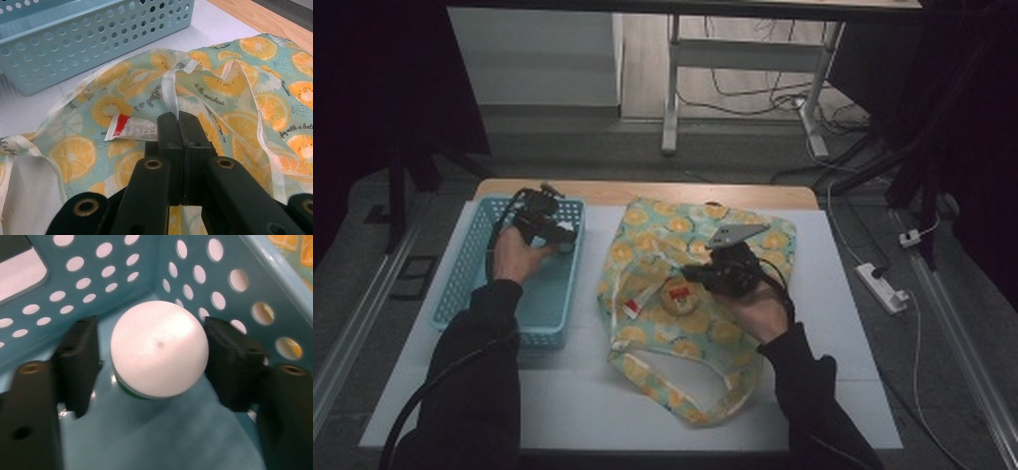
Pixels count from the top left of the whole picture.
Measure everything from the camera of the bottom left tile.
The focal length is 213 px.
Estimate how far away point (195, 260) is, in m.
0.096
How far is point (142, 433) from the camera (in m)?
0.130
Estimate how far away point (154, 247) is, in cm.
11.4
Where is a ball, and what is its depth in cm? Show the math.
Location: (158, 350)
Edge pixels: (111, 349), (207, 349)
Apparent size = 207 - 111 = 96 px
Real size ≈ 3.8 cm
Distance from the camera = focal length × real size / apparent size = 213 × 3.8 / 96 = 8.4 cm
